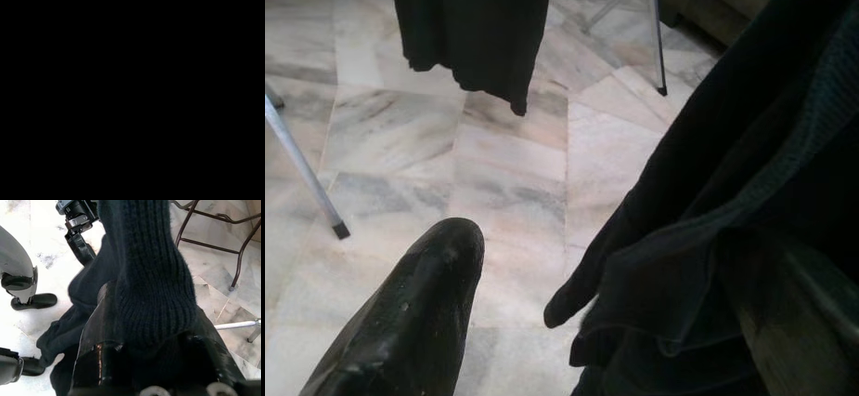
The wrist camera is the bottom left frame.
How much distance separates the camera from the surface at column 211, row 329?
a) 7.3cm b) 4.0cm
a) 7.3cm

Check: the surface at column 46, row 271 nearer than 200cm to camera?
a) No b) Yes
b) Yes

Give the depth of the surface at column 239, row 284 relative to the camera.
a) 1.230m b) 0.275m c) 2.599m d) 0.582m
a) 1.230m

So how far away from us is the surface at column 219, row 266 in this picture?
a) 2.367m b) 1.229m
b) 1.229m

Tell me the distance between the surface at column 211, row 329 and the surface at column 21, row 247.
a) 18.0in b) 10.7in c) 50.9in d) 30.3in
a) 18.0in

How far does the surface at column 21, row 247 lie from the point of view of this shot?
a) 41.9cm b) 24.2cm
a) 41.9cm

